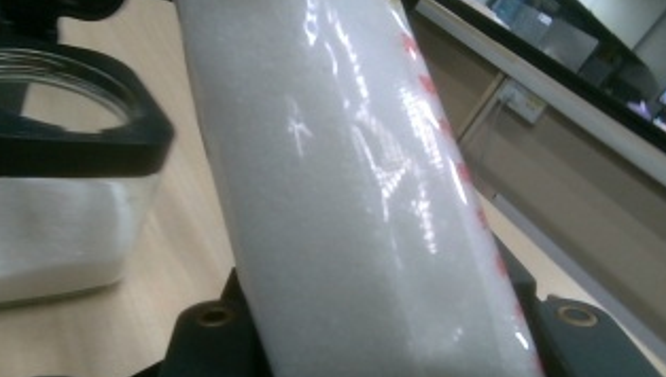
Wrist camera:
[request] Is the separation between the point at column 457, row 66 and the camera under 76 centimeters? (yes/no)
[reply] No.
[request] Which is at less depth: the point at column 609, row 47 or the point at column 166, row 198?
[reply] The point at column 166, row 198.
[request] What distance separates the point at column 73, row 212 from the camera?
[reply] 16.8 centimeters.
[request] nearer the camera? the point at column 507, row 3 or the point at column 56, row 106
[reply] The point at column 56, row 106.
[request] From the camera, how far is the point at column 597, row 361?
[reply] 6.5 centimeters.
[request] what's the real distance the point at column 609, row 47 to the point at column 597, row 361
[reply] 242.7 centimeters.
